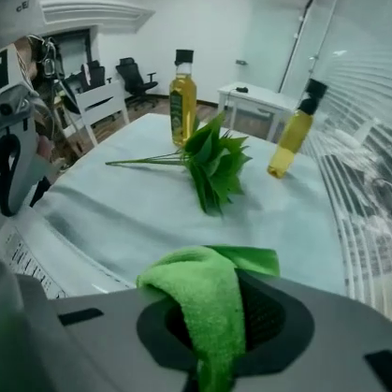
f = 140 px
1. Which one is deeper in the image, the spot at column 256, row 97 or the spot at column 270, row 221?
spot at column 256, row 97
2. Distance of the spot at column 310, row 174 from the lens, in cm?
29.4
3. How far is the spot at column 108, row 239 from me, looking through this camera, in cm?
19.8
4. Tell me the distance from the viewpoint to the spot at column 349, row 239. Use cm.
15.5
